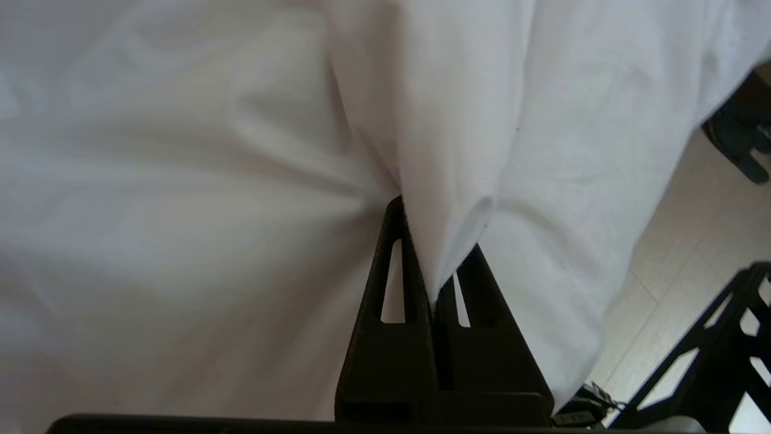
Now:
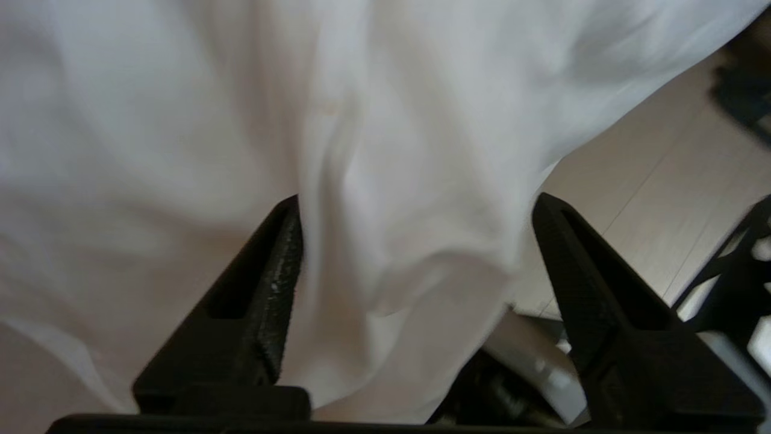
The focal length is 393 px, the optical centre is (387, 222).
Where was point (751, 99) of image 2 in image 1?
[741, 132]
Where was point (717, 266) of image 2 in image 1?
[701, 336]
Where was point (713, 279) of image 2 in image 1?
[693, 354]
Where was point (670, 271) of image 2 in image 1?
[651, 301]
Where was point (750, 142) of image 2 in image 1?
[738, 174]
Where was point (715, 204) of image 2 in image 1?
[700, 235]
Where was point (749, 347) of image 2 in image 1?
[728, 425]
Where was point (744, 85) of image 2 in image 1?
[735, 117]
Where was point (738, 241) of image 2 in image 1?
[724, 309]
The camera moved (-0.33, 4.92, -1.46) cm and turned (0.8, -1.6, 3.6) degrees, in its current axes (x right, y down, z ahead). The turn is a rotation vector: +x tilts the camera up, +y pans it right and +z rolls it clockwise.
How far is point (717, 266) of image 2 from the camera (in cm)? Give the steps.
Match in image 1: (701, 336)
Lens distortion: small
Without the rotation = (701, 336) rotated by (-0.8, 1.6, -3.6) degrees = (728, 324)
Shift in y = 324 - 266 = 58 px
Pixels from centre = 324 - 222 = 102 px
Depth = (focal length * move down - pixels from centre * move ahead) / shift = (393 * 4.92 - 102 * (-1.46)) / 58 = (1933.56 - (-148.92)) / 58 = 2082.48 / 58 = 35.9 cm
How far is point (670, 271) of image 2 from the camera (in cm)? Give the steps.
Match in image 1: (651, 301)
Lens distortion: small
Without the rotation = (651, 301) rotated by (-0.8, 1.6, -3.6) degrees = (673, 291)
Shift in y = 291 - 271 = 20 px
Pixels from centre = 291 - 222 = 69 px
Depth = (focal length * move down - pixels from centre * move ahead) / shift = (393 * 4.92 - 69 * (-1.46)) / 20 = (1933.56 - (-100.74)) / 20 = 2034.3 / 20 = 101.7 cm
